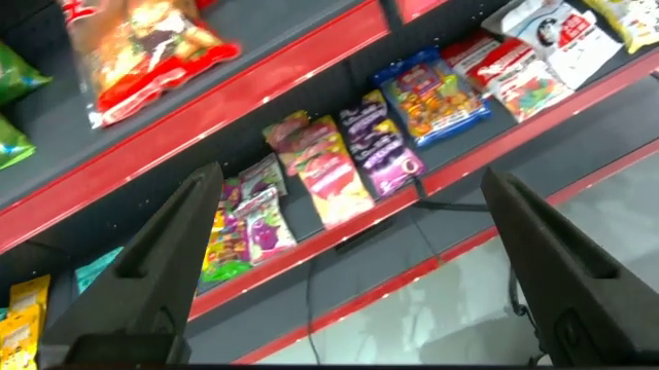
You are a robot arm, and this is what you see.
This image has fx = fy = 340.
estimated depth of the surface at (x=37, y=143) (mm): 428
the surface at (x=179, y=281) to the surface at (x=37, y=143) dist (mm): 478
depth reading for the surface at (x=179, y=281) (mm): 90
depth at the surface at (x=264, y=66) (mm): 355
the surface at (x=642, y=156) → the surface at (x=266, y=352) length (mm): 1246
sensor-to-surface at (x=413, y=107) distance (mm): 736
